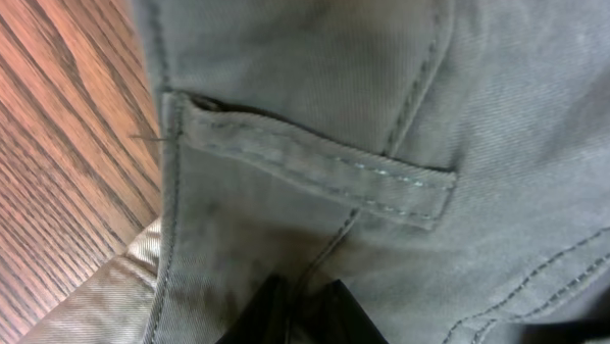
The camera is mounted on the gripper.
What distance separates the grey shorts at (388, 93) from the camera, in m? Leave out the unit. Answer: 0.11
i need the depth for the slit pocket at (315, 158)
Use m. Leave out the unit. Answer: 0.11
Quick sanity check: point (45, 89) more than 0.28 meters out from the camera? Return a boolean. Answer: false
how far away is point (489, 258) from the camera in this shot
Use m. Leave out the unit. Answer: 0.12
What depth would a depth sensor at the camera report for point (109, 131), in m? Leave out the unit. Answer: 0.12
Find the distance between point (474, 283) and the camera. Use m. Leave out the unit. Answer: 0.12
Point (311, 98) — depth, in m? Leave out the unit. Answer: 0.11
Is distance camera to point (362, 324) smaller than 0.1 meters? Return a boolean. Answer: true
